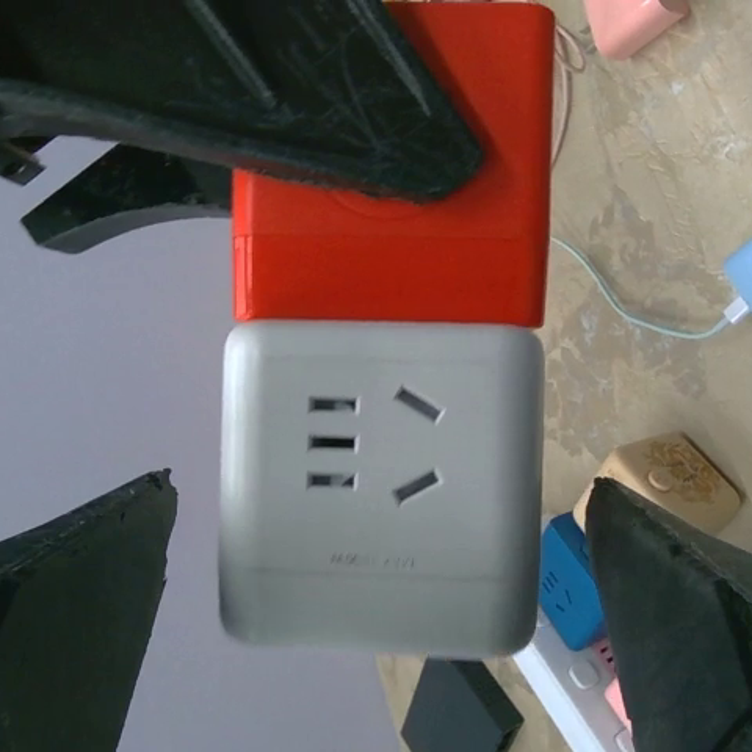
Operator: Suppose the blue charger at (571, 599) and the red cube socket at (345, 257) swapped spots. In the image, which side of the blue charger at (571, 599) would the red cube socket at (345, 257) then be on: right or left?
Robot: right
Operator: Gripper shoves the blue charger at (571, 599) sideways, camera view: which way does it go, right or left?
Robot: right
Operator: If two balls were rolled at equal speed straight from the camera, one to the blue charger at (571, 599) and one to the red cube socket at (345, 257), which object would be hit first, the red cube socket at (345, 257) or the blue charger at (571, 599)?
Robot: the red cube socket
